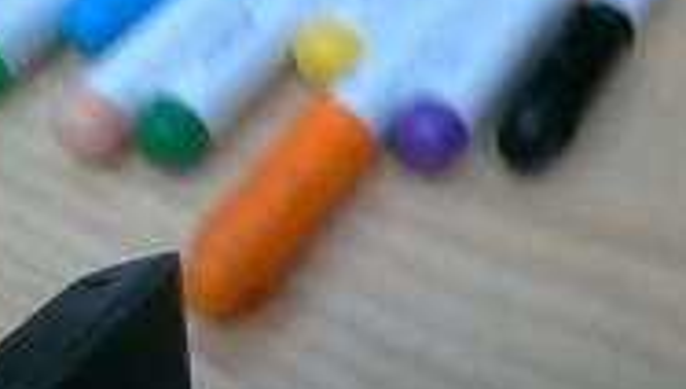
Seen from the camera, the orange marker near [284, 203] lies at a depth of 5.7in.
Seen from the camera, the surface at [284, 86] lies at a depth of 7.2in.
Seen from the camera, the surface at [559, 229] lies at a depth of 6.2in.
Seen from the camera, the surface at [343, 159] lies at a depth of 6.0in.
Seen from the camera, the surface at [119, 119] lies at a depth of 6.5in.
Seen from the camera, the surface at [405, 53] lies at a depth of 6.7in.
